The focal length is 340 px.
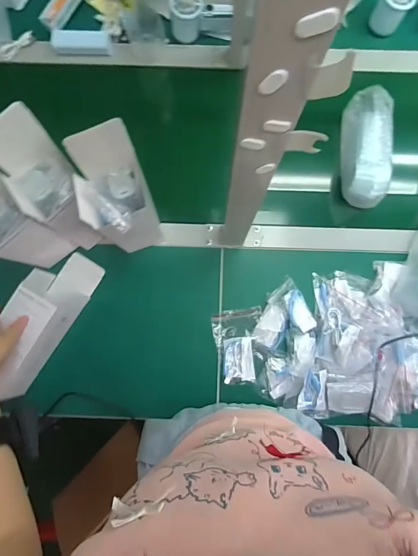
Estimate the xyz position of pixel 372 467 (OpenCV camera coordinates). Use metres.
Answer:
(0.525, 0.612, 1.087)

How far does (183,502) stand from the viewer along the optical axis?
224 mm

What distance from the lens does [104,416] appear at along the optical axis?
623mm

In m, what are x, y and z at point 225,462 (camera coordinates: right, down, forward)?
(0.013, 0.145, 0.264)

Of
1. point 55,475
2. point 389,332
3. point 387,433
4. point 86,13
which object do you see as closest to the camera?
point 389,332

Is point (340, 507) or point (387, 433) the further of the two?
point (387, 433)

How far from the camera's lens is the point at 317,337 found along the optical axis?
1.877ft

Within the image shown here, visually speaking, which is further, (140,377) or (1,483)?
(140,377)

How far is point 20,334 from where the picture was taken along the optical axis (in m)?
0.511

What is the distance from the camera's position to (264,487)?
234 millimetres

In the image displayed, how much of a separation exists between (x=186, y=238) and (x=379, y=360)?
0.377 m

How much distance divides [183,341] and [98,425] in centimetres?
112.0

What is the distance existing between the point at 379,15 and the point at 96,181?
23.82 inches

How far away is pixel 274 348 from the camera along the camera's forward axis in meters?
0.569

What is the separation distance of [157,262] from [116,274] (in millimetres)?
83

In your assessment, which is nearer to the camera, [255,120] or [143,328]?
[255,120]

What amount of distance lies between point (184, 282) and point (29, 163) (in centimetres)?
35.3

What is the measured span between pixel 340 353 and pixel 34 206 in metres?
0.496

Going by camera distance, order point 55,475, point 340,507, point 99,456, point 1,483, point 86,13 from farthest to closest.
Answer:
point 55,475 > point 99,456 > point 86,13 > point 1,483 > point 340,507

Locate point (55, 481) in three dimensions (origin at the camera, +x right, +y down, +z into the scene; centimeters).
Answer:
(-64.4, 85.5, 141.3)

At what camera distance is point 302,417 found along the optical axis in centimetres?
50.0

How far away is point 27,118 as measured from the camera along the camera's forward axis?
0.397 metres

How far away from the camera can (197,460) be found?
0.886 ft
